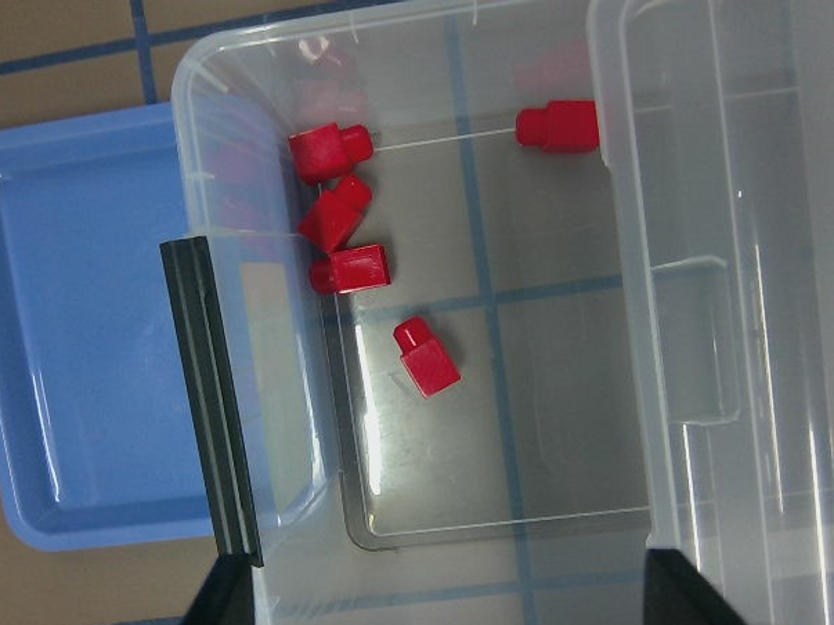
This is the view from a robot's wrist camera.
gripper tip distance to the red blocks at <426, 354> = 31 centimetres
